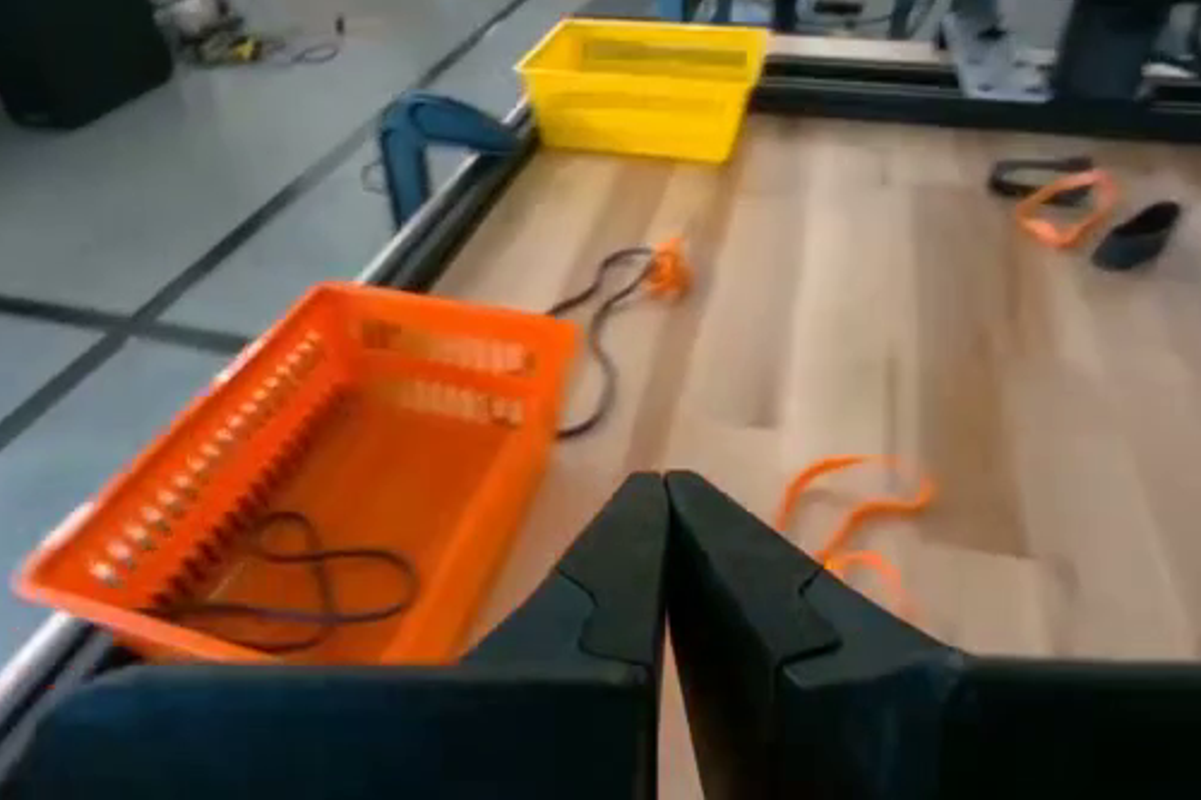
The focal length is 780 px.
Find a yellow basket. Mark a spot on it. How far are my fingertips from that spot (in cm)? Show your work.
Where the fingertips would meet: at (670, 510), depth ≈ 11.0 cm
Yellow basket: at (637, 87), depth ≈ 48.4 cm
Forward = object depth - fingertip depth = 48.4 - 11.0 = 37.4 cm
Right of the fingertips ≈ 1.4 cm
Down from the fingertips ≈ -19.8 cm
Straight-line distance = sqrt(forward^2 + right^2 + down^2) = sqrt(37.4^2 + 1.4^2 + (-19.8)^2) = 42.3 cm
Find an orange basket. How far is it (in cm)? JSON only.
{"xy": [371, 426], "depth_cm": 32.0}
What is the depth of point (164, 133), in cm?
279.4
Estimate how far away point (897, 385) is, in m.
0.34
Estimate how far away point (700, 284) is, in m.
0.40
